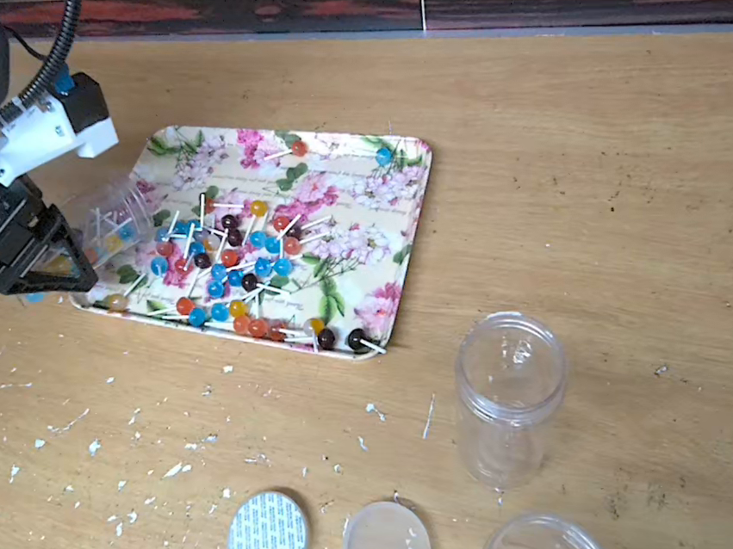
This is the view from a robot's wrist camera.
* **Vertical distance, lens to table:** 390 millimeters
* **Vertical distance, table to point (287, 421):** 0 millimeters
